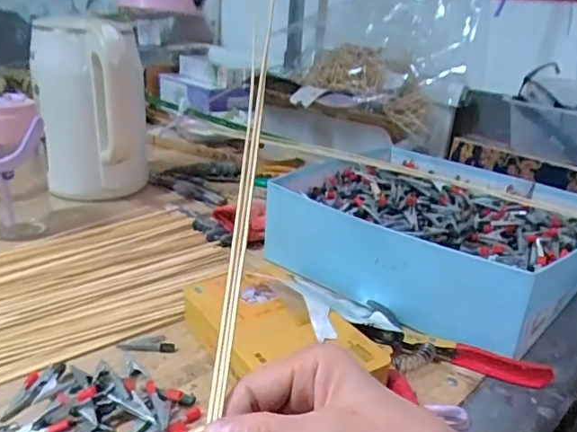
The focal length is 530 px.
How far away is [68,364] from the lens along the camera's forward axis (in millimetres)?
432

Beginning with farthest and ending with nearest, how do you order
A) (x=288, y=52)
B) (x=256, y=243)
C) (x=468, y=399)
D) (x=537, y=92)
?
(x=288, y=52) → (x=537, y=92) → (x=256, y=243) → (x=468, y=399)

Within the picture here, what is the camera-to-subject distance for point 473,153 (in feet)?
2.851

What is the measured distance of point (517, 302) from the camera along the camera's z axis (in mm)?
445

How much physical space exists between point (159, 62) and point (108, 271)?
0.896 m

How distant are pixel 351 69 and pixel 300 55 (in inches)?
8.80

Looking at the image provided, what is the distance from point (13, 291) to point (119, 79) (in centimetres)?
30.1

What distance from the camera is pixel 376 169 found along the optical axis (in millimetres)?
691

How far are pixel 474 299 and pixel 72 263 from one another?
40.8 cm

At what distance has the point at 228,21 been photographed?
1.383m

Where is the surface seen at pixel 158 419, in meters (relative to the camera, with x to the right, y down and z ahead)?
(-0.094, 0.147, 0.374)

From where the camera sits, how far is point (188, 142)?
105.2cm

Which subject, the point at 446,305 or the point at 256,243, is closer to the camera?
the point at 446,305

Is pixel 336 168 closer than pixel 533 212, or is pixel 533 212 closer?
pixel 533 212

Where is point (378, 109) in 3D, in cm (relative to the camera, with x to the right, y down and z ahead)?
(16.2, -19.1, 95.1)

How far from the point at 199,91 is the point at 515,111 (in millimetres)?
723

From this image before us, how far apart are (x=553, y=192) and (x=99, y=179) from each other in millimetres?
605

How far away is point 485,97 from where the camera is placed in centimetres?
104.1

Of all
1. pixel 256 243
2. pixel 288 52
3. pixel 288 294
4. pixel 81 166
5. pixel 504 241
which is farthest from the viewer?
pixel 288 52

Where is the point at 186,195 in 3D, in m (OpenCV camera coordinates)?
(-0.152, -0.030, 0.793)

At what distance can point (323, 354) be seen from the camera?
251mm

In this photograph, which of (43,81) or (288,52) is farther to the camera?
(288,52)

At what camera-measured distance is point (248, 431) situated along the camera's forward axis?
215mm
